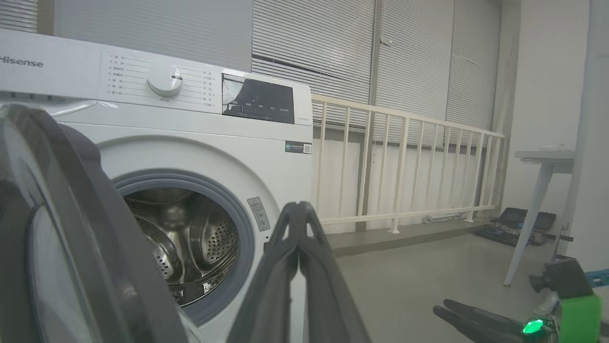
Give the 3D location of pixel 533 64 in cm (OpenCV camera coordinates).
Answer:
(211.2, -92.3, 205.3)

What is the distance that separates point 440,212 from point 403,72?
1.132 meters

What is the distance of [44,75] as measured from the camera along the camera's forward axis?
326mm

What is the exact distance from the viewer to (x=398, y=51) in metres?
1.750

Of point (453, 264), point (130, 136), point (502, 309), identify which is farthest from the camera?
point (453, 264)

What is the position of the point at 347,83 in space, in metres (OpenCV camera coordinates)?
(0.297, -0.543, 1.580)

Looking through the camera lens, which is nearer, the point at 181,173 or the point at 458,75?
the point at 181,173

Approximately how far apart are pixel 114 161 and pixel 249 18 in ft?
3.902

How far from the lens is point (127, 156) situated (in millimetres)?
388

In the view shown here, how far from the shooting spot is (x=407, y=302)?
104.0cm

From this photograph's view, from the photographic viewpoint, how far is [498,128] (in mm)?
2279

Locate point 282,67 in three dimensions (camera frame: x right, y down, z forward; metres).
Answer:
(-0.118, -0.569, 1.381)

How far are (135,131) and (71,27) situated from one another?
1078 millimetres

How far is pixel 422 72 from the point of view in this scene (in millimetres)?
1873

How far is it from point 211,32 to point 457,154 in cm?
193.1

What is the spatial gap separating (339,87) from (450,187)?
4.007ft

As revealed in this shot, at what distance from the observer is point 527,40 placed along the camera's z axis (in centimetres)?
210.3

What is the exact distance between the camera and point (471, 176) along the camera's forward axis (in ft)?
6.495

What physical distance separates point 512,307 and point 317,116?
130.6cm

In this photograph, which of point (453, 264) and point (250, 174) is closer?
point (250, 174)

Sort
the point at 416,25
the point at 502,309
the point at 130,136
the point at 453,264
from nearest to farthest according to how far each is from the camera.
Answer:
the point at 130,136, the point at 502,309, the point at 453,264, the point at 416,25

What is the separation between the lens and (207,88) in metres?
0.430

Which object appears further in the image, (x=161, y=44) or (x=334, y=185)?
(x=334, y=185)
